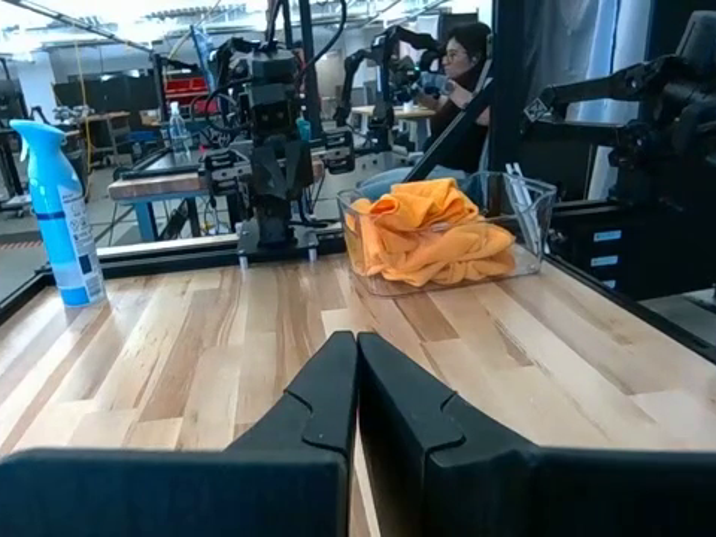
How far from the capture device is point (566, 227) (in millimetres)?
801

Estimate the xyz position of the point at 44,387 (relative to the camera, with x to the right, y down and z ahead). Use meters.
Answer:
(-0.307, 0.116, 0.443)

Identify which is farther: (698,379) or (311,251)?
(311,251)

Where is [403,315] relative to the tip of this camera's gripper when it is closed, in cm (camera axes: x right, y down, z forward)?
(5.0, 3.3, 43.9)

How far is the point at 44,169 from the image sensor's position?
0.55 meters

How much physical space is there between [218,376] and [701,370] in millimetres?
417

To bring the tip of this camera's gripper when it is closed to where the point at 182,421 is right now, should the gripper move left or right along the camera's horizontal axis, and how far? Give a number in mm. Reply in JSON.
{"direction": "left", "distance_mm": 146}

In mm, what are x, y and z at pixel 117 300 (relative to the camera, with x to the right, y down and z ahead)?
(-332, 44, 637)

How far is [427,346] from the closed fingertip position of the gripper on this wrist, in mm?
383

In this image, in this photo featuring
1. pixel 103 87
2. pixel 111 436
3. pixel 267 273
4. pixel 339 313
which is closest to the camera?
pixel 111 436

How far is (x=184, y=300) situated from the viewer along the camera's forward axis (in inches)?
24.76

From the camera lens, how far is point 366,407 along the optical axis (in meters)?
0.09

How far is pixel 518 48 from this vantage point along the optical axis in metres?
0.79

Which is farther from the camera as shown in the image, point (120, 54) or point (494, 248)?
point (120, 54)

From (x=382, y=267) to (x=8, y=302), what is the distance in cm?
50.7

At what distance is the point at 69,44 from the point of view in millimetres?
3687

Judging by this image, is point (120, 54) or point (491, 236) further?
point (120, 54)

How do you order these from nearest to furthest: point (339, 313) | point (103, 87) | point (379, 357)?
point (379, 357) < point (339, 313) < point (103, 87)

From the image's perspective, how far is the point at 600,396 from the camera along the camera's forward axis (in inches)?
15.65

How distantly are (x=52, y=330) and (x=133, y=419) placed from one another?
0.26m

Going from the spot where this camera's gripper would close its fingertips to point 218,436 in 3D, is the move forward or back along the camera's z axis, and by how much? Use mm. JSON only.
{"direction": "forward", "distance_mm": 259}

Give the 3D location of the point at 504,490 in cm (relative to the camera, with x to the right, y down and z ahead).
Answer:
(1.3, 1.9, 4.3)

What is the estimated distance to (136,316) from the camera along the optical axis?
1.921 ft

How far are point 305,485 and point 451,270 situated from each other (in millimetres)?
584

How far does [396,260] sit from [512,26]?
457 mm

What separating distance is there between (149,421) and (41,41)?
14.569 feet

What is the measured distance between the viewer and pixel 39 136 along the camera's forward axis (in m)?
0.55
